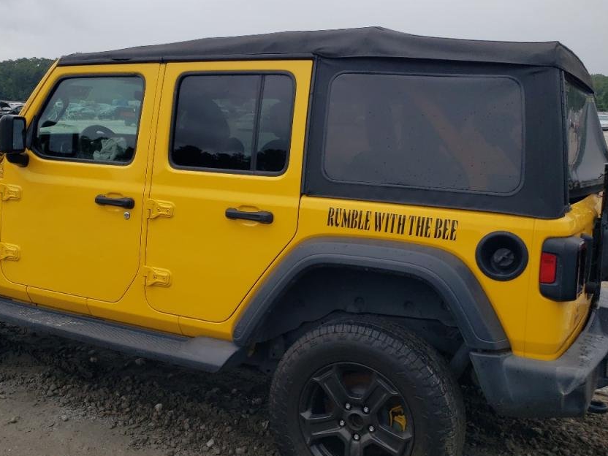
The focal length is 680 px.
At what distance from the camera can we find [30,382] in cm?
410

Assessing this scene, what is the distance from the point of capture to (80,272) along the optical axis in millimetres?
3540

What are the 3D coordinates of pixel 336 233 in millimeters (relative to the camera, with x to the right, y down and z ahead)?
(137, 22, 2969)

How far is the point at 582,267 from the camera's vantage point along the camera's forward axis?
293cm

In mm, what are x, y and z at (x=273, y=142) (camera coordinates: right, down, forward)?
(-142, -396, 3148)

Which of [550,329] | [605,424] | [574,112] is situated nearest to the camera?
[550,329]

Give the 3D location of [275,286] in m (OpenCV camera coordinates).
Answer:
(-0.12, 0.25, 2.98)

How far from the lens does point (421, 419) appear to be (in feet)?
9.27

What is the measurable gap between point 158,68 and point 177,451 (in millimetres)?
1959

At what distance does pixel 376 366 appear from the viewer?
2882mm

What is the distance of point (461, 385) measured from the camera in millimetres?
4071

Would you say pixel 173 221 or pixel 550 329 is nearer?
pixel 550 329

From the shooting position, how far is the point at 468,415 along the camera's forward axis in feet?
13.1

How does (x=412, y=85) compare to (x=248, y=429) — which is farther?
(x=248, y=429)

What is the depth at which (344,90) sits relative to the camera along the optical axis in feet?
9.96

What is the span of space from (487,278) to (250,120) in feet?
4.22

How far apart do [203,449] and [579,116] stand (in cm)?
249

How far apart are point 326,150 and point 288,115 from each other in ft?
0.84

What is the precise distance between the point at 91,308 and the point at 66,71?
4.42 ft

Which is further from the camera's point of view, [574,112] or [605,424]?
[605,424]

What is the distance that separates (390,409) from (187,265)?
1.13 meters

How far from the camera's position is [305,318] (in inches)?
127

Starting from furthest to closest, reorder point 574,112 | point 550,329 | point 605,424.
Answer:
point 605,424, point 574,112, point 550,329
